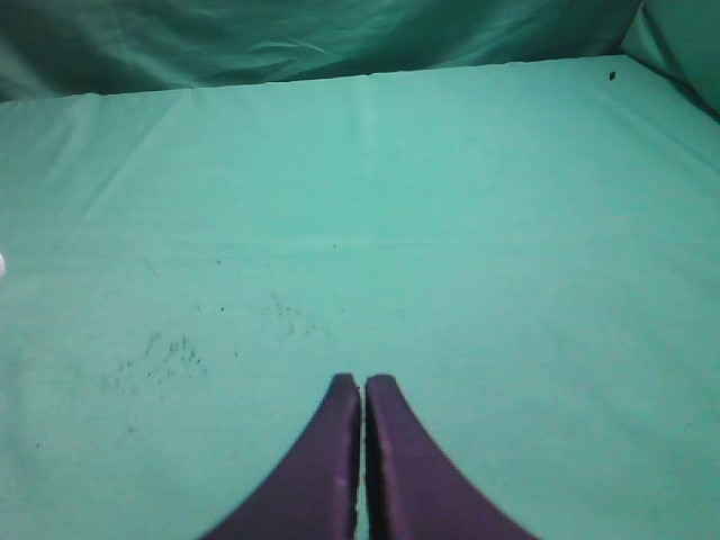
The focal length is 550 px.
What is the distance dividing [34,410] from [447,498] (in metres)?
0.298

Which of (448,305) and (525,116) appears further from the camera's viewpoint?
(525,116)

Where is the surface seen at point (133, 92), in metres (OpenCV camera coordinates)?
(-0.278, -0.191, 0.675)

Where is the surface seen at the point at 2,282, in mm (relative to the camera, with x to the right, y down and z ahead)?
(-254, 23, 393)

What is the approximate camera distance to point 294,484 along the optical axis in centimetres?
7.5

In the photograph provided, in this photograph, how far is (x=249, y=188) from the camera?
0.461 m

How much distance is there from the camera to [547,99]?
529mm

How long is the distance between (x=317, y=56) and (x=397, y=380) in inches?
18.85

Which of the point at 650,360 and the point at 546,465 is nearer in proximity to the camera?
the point at 546,465

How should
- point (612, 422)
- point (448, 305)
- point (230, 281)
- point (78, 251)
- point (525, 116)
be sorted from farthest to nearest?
point (525, 116) → point (78, 251) → point (230, 281) → point (448, 305) → point (612, 422)

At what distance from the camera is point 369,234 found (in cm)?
39.1

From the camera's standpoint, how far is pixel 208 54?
26.31 inches

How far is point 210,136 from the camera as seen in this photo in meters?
0.550

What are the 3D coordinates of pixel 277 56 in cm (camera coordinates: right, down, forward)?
(-10.2, -23.1, 66.3)

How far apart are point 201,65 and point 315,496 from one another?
0.684m

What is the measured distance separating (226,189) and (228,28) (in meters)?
0.282

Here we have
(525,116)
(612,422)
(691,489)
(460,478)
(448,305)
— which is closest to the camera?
(460,478)

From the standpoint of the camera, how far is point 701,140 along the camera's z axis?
44.5 cm

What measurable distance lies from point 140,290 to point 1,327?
8.6 cm

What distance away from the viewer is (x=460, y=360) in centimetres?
29.3

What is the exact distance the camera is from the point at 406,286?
13.51 inches

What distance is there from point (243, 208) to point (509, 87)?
0.302 metres

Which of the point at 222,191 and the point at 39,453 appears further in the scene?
the point at 222,191
